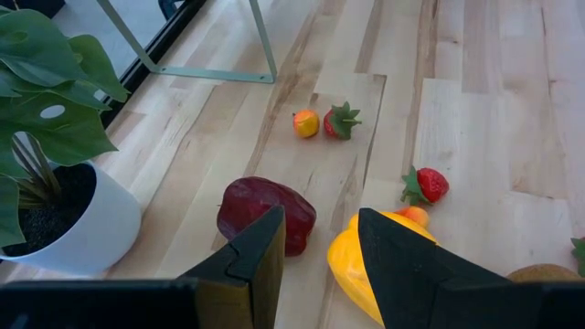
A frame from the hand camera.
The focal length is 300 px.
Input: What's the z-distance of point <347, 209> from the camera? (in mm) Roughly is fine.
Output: 287 mm.
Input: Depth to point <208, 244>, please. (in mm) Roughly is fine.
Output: 292 mm.
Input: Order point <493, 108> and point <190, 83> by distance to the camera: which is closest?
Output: Point <493, 108>.
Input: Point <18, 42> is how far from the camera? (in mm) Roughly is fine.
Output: 173 mm.
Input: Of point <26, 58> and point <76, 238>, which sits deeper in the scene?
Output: Point <76, 238>.
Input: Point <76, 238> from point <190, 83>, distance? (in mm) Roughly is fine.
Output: 267 mm.
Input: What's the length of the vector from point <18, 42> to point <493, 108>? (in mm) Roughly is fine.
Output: 409 mm.
